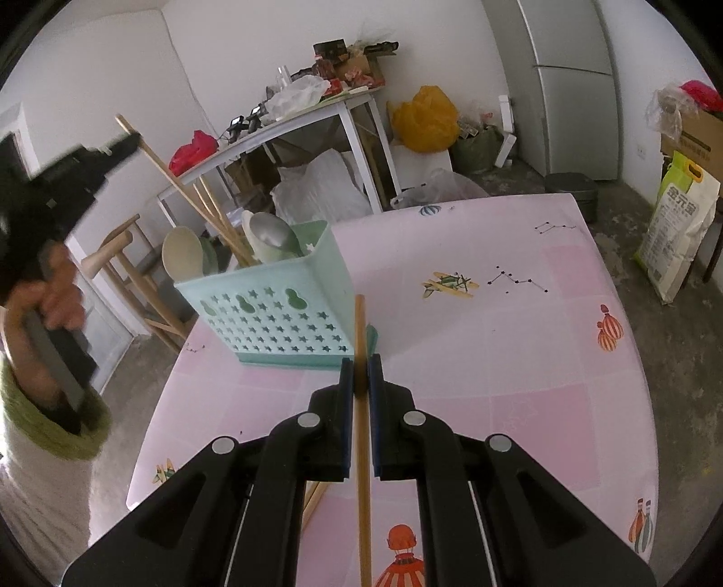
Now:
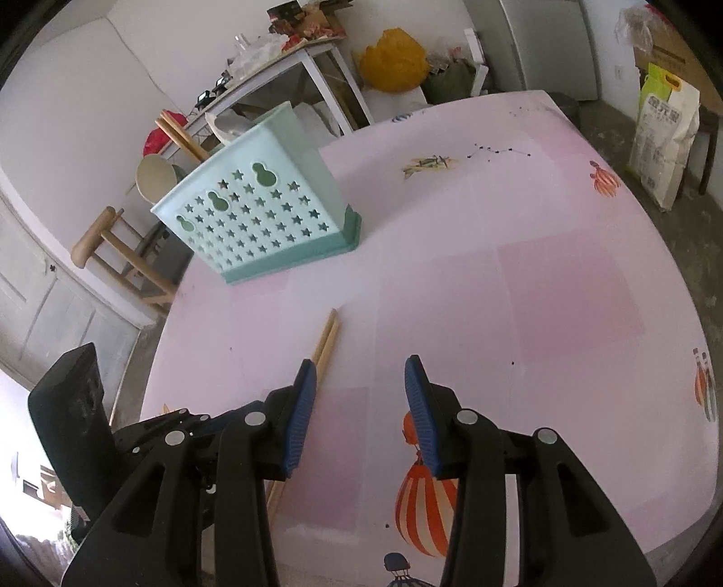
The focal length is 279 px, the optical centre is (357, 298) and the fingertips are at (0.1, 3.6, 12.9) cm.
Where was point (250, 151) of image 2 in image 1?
[285, 277]
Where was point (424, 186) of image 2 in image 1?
[442, 312]
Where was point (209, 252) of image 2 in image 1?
[228, 336]
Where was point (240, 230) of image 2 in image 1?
[262, 330]
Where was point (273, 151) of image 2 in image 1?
[308, 284]
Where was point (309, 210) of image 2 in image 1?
[333, 334]
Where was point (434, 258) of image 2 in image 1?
[439, 398]
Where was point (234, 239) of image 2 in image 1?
[254, 334]
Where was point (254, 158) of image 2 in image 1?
[288, 284]
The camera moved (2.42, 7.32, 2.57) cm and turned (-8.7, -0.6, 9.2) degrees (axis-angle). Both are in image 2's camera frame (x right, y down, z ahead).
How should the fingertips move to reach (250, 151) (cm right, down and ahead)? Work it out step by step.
Match in image 1: (285, 277)
Lens distortion: too large to triangulate
Depth ≈ 17.8 cm
Right of the camera ≈ -8.1 cm
Down from the camera ≈ -11.1 cm
Offset = (right, down, depth) - fingertips = (-8.1, -11.1, 17.8) - (0.1, 3.6, 12.9) = (-8.2, -14.7, 4.9) cm
Between the fingers? no
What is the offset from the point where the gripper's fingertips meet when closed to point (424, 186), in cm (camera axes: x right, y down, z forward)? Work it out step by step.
Match in image 1: (442, 312)
Lens distortion: too large to triangulate
Depth ≈ 27.2 cm
Right of the camera ≈ 7.0 cm
Down from the camera ≈ -11.8 cm
Offset = (right, down, depth) - fingertips = (7.0, -11.8, 27.2) - (0.1, 3.6, 12.9) = (6.9, -15.4, 14.3) cm
Between the fingers? no
